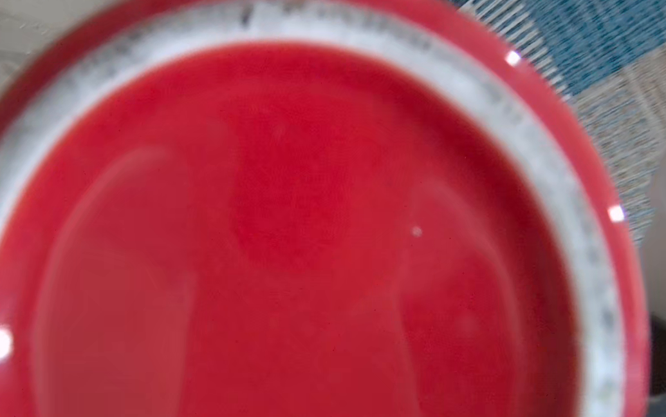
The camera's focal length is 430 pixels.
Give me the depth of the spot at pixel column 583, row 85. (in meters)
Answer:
Approx. 0.681 meters
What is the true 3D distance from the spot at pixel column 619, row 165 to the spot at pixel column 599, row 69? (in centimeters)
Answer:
Approx. 12.8 centimeters
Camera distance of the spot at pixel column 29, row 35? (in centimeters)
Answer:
Approx. 32.7 centimeters
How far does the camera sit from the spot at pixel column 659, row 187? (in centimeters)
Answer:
Approx. 19.5 centimeters
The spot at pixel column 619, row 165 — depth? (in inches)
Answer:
Approx. 25.9 inches
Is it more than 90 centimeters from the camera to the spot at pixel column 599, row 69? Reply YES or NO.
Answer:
NO
